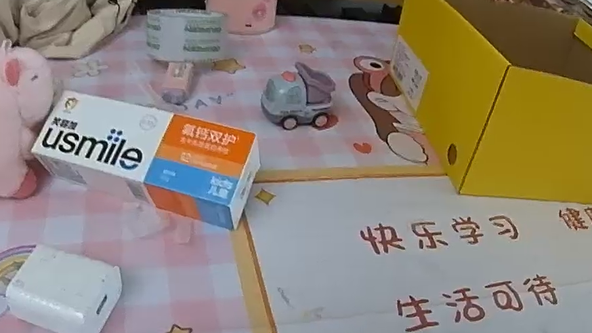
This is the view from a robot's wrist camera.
Input: In terms of depth, which comes first from the camera: the white charger or the toy truck?
Output: white charger
Input: Give me the direct distance from the usmile box at (147, 162) to the yellow box at (540, 108). (in cm) Leave out the unit.
Output: 29.0
Input: What is the longest measurement of the tape roll, in cm? Leave out the unit.
Output: 8.0
Input: How far from the camera would you say the yellow box at (540, 108) is, in cm? Leave out the unit.
Output: 32.5
